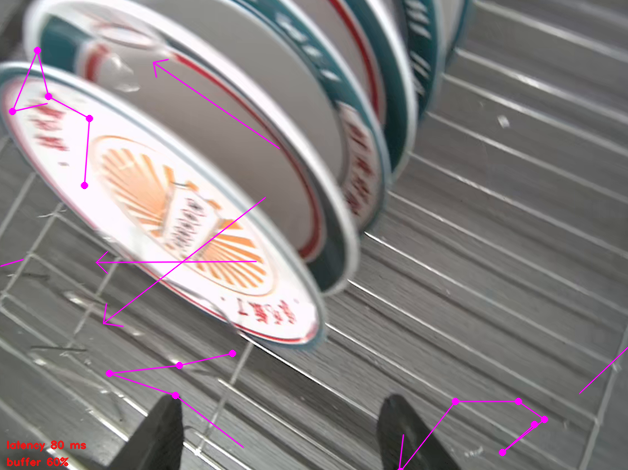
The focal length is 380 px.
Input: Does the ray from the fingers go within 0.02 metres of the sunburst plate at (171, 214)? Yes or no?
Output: No.
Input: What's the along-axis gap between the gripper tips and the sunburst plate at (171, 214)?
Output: About 0.087 metres, forward only.
